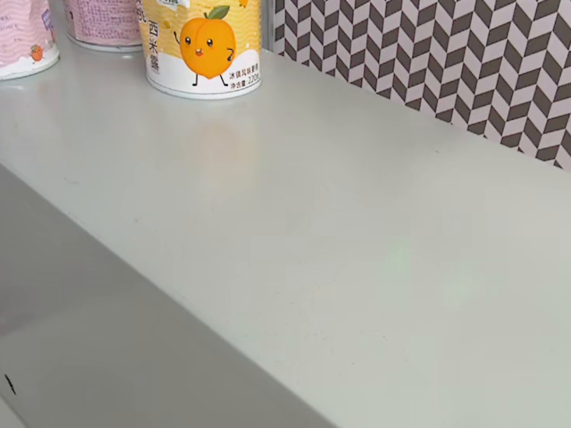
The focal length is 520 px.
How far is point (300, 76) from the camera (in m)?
0.361
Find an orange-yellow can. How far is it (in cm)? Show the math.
Location: (200, 24)
Endpoints: (139, 26), (259, 23)
Span in the image = √((259 − 139)² + (26 − 23)²) = 120 px
Actual span ≈ 7.1 cm
Distance from the camera = focal length × actual span ÷ span in the image = 520 × 7.1 ÷ 120 = 30.8 cm
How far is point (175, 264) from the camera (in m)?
0.204
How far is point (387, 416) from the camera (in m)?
0.160
